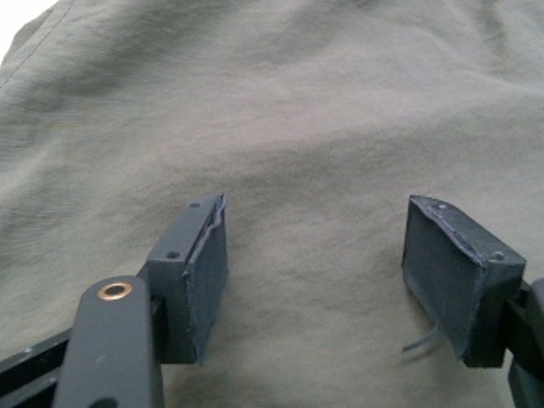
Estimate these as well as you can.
Q: Is pixel (34, 381) or pixel (271, 254) the nearer one? Tell me briefly.
A: pixel (34, 381)
Q: Guess how far pixel (45, 90) is from the lens. Tell me briefly.
A: Approximately 16.9 centimetres.
Q: What is the distance between the camera and pixel (169, 135)? Tell me briefly.
A: The depth is 16.4 centimetres.
Q: Does pixel (155, 201) appear deeper in the image than pixel (405, 293)? (Y/N)
A: Y
Q: How far from the camera would you say pixel (192, 46) is? Tell me briefly.
A: 18.4 centimetres, roughly.
Q: how far apart pixel (192, 46) and pixel (271, 254)
Tell me briefly.
A: 12.0 centimetres or so.
Q: How far from pixel (34, 381) is pixel (405, 293)? Tell me briefly.
A: Close to 9.4 centimetres.
Q: Please determine how far apart pixel (169, 135) and pixel (45, 90) are. Tell me briefly.
A: My estimate is 6.1 centimetres.
